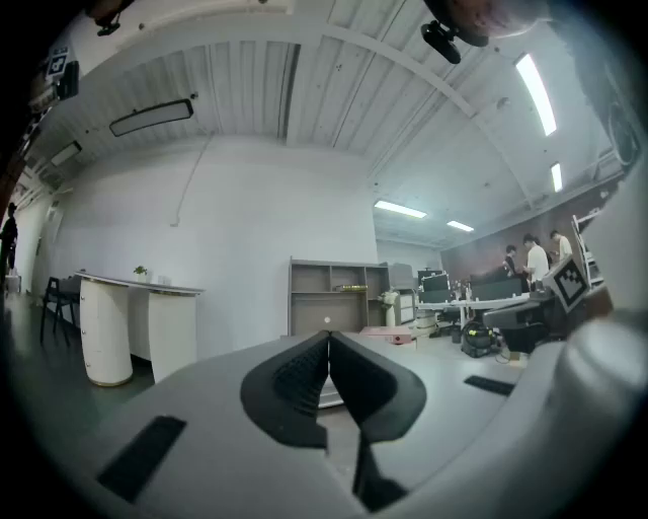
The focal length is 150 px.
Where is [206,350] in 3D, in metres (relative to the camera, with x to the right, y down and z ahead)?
(-0.912, 0.697, 0.884)

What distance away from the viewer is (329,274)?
3.924ft

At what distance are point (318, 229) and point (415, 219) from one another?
3.381 m

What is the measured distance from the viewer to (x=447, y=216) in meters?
3.351

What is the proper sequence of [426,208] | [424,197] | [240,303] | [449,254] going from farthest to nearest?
[449,254] → [426,208] → [424,197] → [240,303]

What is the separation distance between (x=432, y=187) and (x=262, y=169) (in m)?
2.967

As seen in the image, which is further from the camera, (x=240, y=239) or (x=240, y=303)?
(x=240, y=239)

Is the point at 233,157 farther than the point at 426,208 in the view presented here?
No

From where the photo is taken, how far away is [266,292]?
1.136 metres

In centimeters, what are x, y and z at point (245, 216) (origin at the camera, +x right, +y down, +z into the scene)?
(-70.4, -37.4, 122.7)

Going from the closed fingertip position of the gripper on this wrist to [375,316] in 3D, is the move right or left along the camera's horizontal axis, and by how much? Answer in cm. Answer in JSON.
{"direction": "right", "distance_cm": 44.9}

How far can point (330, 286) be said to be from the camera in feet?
3.783

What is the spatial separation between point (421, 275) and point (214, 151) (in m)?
5.471

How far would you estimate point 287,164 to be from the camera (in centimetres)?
148.0

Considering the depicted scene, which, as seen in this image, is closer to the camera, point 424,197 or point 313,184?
point 313,184

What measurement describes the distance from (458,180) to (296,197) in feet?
9.996

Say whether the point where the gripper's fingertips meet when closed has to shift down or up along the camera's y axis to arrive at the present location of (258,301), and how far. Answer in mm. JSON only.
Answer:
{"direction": "down", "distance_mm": 276}

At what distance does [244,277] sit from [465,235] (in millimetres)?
6195

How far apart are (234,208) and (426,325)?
166.64 inches

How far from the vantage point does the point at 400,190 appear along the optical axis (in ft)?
8.586

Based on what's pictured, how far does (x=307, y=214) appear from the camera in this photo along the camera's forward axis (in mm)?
1398

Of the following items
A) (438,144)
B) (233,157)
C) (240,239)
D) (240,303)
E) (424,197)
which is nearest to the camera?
(240,303)

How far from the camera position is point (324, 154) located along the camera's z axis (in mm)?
1671

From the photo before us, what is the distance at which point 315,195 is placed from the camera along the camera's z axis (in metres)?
1.480

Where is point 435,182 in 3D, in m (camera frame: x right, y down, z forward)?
(2.072, -1.433, 2.337)

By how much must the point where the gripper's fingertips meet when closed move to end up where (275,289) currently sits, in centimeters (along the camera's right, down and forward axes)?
(-40.2, 18.8, 105.3)

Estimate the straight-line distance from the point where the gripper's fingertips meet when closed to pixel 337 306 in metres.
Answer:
1.202
